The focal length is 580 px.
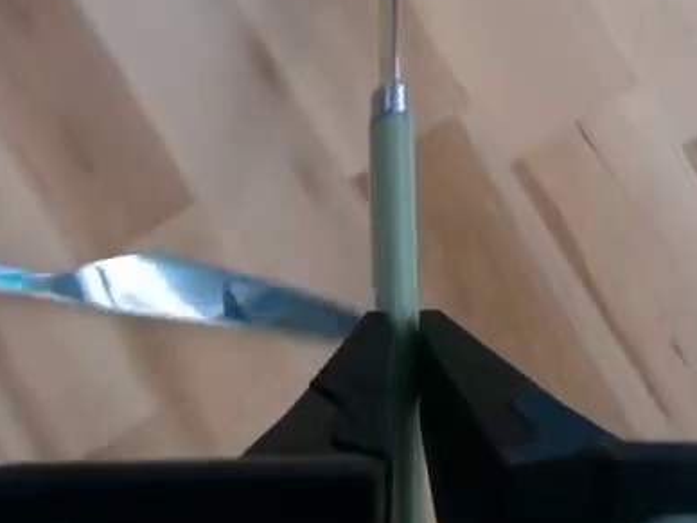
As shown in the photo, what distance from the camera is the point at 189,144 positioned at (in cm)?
18.3

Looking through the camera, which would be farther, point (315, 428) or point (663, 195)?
point (663, 195)

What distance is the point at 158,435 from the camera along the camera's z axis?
18.6cm

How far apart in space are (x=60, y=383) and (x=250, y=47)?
12.3 centimetres

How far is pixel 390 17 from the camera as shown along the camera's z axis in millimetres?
178

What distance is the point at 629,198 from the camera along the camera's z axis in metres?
0.17

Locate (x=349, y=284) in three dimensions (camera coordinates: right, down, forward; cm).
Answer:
(0.0, 0.7, 18.1)

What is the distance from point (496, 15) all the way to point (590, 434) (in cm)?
14.8

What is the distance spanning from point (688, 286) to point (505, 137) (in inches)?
2.79

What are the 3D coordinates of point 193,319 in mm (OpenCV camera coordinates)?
(-49, 18, 184)

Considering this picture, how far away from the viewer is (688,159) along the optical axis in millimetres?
174

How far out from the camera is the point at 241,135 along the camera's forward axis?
0.18 m

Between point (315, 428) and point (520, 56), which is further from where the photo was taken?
point (520, 56)

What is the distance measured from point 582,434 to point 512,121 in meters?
0.13

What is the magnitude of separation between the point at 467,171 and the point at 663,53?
0.07 meters

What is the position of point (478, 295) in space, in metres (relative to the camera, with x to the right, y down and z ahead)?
(0.040, 0.010, 0.179)

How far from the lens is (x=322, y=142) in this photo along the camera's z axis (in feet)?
0.59

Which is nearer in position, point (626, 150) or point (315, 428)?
point (315, 428)

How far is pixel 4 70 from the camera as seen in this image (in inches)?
7.33

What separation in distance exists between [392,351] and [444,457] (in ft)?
0.06

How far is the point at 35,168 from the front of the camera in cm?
18.6
